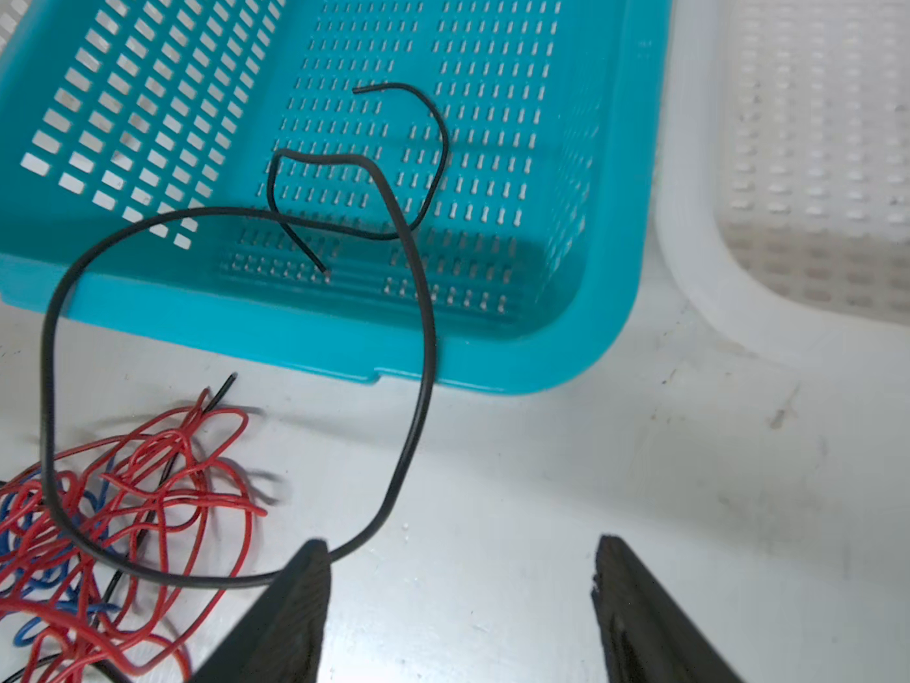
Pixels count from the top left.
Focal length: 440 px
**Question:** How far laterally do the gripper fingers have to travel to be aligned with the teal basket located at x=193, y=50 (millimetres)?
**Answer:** To line the gripper up with the teal basket located at x=193, y=50, it needs to move 155 mm to the left.

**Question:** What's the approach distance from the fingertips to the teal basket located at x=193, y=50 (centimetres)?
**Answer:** The fingertips would draw level with the teal basket located at x=193, y=50 after a forward move of 22.7 cm.

